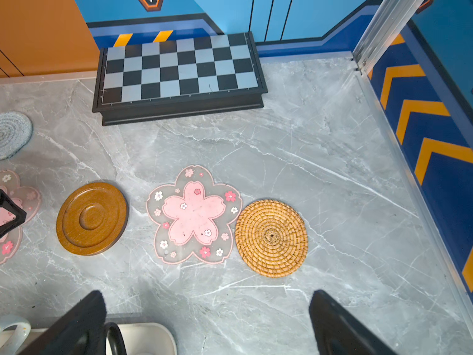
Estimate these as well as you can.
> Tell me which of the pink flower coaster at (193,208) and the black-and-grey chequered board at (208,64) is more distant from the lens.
black-and-grey chequered board
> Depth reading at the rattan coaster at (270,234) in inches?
12.4
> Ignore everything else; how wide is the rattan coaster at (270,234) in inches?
4.2
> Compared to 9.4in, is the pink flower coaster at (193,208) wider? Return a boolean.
false
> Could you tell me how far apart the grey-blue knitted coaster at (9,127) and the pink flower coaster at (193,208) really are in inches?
15.4
